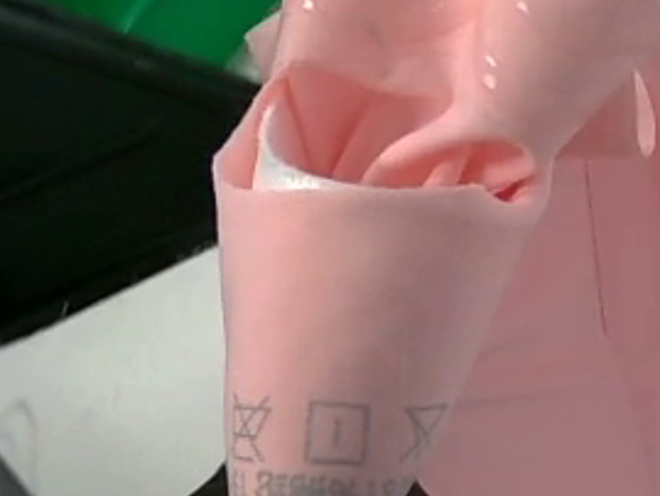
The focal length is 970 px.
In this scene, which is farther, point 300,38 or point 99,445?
point 99,445

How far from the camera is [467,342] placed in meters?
0.083

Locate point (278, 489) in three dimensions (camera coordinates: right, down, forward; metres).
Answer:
(-0.004, 0.021, 0.081)

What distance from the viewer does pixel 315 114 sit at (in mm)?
92

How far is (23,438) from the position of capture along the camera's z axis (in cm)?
53.0

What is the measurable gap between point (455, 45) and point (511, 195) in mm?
15

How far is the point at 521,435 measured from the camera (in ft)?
0.532

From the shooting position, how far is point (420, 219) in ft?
0.257

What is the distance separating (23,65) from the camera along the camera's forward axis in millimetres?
170

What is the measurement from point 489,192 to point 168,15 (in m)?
0.420

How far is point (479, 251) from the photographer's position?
0.080 meters

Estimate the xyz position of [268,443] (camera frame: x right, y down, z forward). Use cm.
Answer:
(-0.5, 1.7, 8.1)

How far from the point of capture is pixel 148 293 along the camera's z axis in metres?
0.494

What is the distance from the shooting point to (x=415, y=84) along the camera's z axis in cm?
9.0

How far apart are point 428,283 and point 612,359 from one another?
0.340 feet

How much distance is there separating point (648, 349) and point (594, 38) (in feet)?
0.336

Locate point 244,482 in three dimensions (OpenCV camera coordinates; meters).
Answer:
(-0.007, 0.021, 0.084)

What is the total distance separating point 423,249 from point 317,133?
0.019m

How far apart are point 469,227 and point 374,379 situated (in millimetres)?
15
